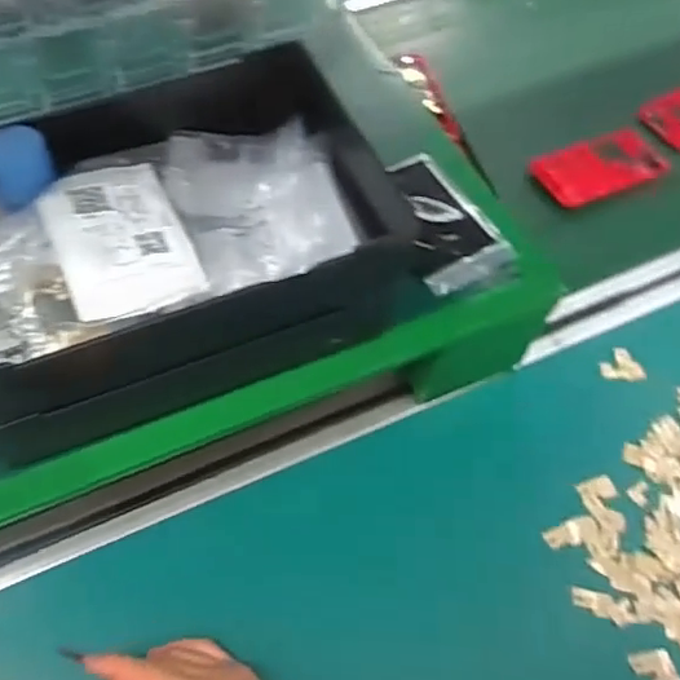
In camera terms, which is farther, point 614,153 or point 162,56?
point 614,153

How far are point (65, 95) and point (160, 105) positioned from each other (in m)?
0.075

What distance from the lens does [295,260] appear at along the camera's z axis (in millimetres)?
357

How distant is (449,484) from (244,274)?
0.317 meters

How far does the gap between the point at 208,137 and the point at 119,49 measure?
8.1cm

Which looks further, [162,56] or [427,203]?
[427,203]

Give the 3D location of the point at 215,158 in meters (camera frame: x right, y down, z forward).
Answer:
(-0.079, -0.114, 0.456)

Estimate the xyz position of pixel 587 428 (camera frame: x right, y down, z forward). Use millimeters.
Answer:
(187, 68, 574)

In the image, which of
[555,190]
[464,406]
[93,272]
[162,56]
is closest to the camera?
[93,272]

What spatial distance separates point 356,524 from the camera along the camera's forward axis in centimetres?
60.8

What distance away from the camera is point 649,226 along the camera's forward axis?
752mm

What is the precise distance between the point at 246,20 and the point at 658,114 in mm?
498

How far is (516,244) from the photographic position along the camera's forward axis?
1.710 feet

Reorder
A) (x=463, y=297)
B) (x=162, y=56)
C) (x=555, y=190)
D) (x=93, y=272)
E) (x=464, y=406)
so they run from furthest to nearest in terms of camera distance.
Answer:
(x=555, y=190) → (x=464, y=406) → (x=463, y=297) → (x=162, y=56) → (x=93, y=272)

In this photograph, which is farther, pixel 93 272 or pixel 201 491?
pixel 201 491

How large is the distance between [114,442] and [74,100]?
0.207 metres

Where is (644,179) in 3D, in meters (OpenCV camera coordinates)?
(0.281, -0.149, 0.715)

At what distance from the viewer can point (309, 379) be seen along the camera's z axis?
1.571ft

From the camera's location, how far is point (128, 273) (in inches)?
14.76

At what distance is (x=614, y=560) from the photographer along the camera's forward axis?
0.526 meters

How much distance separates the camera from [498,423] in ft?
1.950

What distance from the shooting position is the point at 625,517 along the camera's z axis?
1.781 feet

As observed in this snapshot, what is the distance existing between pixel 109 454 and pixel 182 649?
133 mm
